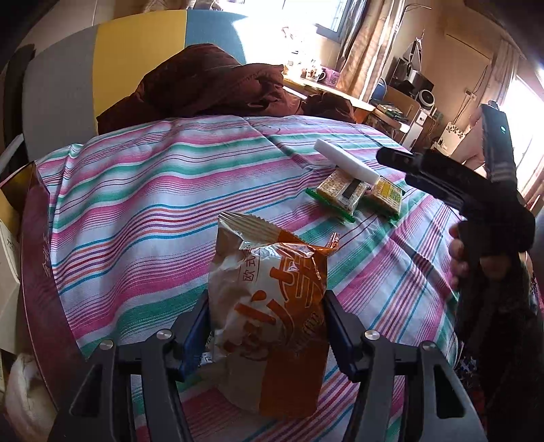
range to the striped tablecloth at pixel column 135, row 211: 15 cm
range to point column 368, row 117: 142 cm
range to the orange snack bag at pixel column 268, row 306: 8 cm
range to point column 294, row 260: 9 cm
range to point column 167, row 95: 29 cm
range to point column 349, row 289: 16 cm
